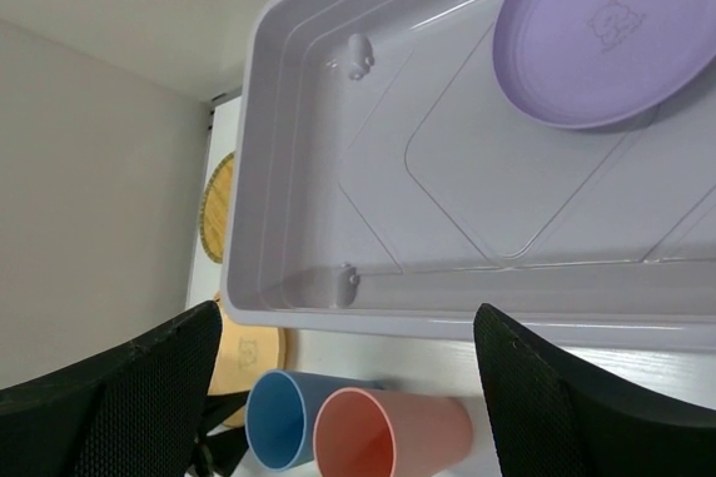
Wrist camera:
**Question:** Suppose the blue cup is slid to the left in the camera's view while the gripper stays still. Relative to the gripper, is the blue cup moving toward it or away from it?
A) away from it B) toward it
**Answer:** A)

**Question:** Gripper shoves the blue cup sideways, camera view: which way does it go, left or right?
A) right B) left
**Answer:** B)

